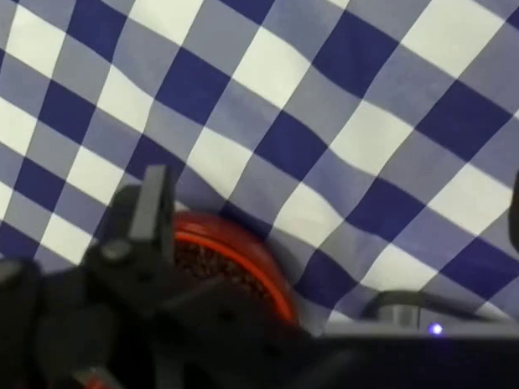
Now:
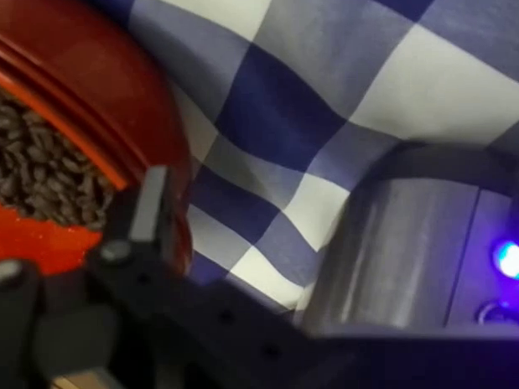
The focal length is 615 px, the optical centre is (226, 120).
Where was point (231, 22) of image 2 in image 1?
[310, 239]
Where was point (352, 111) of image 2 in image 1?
[362, 278]
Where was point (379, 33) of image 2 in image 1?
[376, 246]
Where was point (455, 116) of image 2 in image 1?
[405, 280]
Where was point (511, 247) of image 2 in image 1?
[435, 328]
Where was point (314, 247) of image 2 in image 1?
hidden
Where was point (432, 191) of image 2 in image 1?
[403, 309]
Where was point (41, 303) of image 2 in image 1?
on the gripper
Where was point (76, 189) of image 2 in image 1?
hidden
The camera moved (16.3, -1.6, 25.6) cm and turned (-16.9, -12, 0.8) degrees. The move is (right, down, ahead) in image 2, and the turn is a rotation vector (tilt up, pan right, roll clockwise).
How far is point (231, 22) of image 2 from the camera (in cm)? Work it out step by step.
Same point in image 1: (310, 239)
Lens distortion: small
Without the rotation = (310, 239) rotated by (16.9, 12, -0.8) degrees = (446, 54)
Disparity in x = 446 - 231 = 215 px
Pixels from centre = 446 - 226 = 220 px
Depth = (focal length * move right - pixels from centre * move ahead) / disparity = (615 * 16.3 - 220 * 25.6) / 215 = (10024.5 - 5632) / 215 = 4392.5 / 215 = 20.4 cm
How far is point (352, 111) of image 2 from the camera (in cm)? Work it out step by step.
Same point in image 1: (362, 278)
Lens distortion: small
Without the rotation = (362, 278) rotated by (16.9, 12, -0.8) degrees = (501, 94)
Disparity in x = 501 - 352 = 149 px
Pixels from centre = 501 - 226 = 275 px
Depth = (focal length * move right - pixels from centre * move ahead) / disparity = (615 * 16.3 - 275 * 25.6) / 149 = (10024.5 - 7040) / 149 = 2984.5 / 149 = 20.0 cm
